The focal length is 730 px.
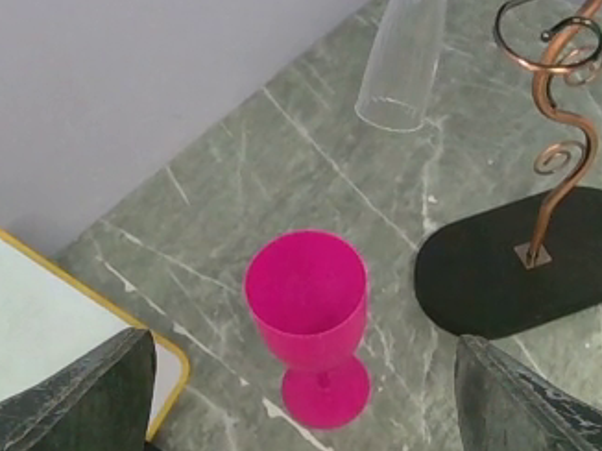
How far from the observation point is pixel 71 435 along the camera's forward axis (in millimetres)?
103

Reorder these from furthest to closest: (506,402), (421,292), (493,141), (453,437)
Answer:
(493,141), (421,292), (453,437), (506,402)

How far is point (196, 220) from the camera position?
2.416 feet

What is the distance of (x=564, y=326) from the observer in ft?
2.027

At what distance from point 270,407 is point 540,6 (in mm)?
587

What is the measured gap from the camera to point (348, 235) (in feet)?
2.307

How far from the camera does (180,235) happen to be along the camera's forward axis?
2.386 feet

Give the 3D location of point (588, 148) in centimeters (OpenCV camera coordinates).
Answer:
(21.6, -5.7, 54.1)

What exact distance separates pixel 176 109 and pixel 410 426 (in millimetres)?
401

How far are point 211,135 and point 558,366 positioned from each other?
43.5 centimetres

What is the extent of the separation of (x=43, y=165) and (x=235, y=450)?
31.2 centimetres

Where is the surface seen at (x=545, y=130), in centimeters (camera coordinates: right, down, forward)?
(25.5, -9.9, 75.5)

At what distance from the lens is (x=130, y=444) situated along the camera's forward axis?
13.2 cm

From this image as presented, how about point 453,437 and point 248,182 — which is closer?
point 453,437

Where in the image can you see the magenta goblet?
[309, 320]

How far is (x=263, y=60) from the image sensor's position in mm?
826

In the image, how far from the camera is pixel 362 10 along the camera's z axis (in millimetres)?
908

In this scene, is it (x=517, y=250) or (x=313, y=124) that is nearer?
(x=517, y=250)
